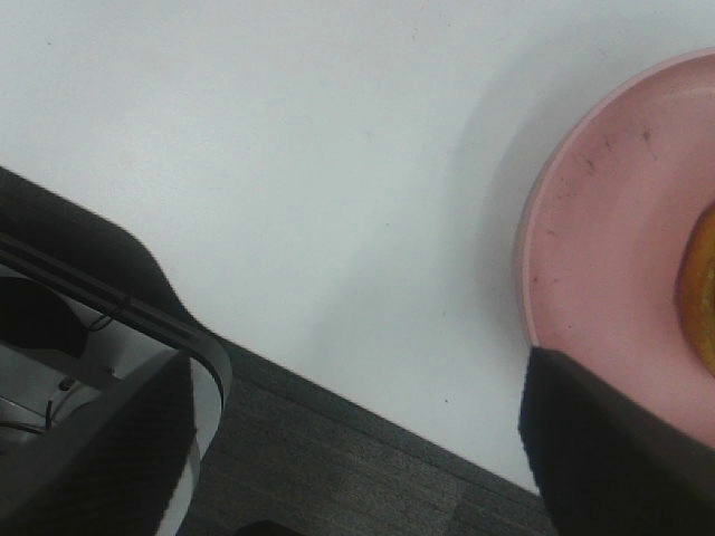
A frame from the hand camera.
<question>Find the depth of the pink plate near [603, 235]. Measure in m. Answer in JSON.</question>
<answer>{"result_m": 0.273}</answer>
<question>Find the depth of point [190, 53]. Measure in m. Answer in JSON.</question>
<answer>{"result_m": 0.254}</answer>
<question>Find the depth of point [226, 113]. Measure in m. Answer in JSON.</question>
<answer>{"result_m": 0.258}</answer>
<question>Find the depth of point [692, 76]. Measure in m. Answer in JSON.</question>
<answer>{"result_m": 0.262}</answer>
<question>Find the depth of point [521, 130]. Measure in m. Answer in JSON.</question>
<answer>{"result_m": 0.271}</answer>
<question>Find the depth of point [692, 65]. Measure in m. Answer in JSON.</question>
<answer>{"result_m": 0.252}</answer>
